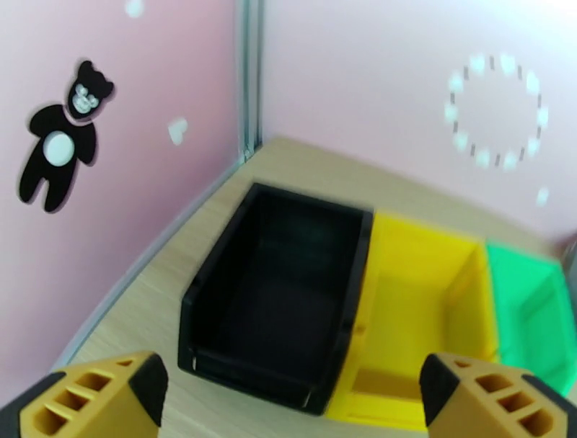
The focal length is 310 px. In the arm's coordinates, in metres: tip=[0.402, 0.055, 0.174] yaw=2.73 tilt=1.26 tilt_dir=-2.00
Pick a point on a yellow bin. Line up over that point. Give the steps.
Yellow bin: at (425, 303)
Going straight down, the gripper lands at: (277, 425)
Gap right in the image: about 0.156 m
Gap up in the image: about 0.118 m
Image right, in the arm's axes = (cos(yaw), sin(yaw)) = (cos(2.73), sin(2.73)) = (-0.916, 0.400)
Image up, in the arm's axes = (-sin(yaw), cos(yaw)) = (-0.400, -0.916)
Move = gap right * image right + gap up * image up = 0.156 * (-0.916, 0.400) + 0.118 * (-0.400, -0.916) = (-0.190, -0.046) m
Target = tip + move = (0.402, 0.055) + (-0.190, -0.046) = (0.212, 0.009) m
Length of the move = sqrt((-0.190)^2 + (-0.046)^2) = 0.195 m
Lined up before moving (within 0.02 m)? 0.195 >= 0.02, so no
